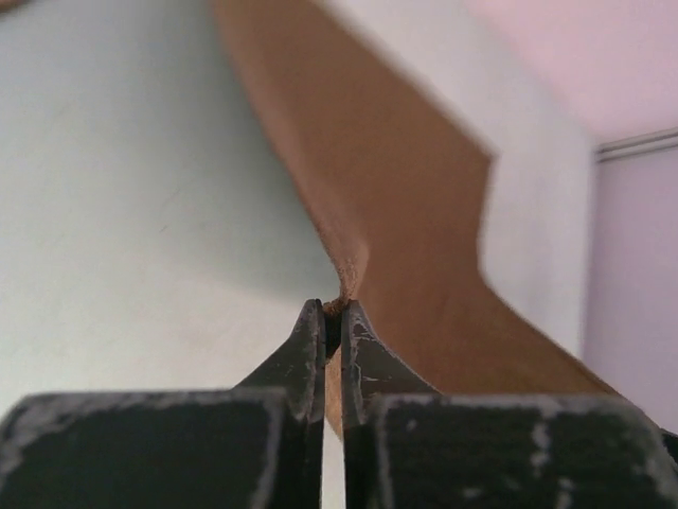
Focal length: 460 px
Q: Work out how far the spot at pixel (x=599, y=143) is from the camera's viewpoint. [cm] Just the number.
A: 90.9
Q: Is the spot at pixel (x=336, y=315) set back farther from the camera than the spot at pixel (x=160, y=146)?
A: no
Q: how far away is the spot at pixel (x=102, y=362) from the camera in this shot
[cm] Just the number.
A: 34.0
